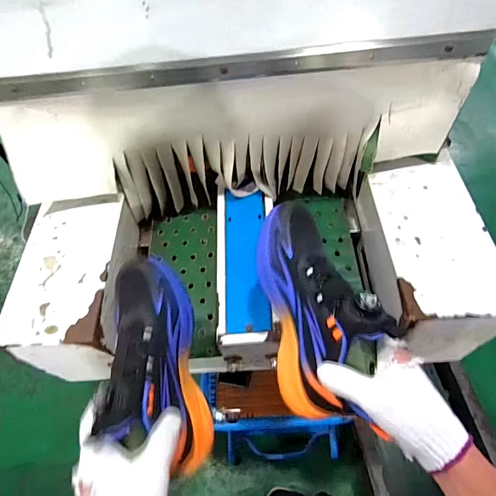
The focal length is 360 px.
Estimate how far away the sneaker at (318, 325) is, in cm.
43.5
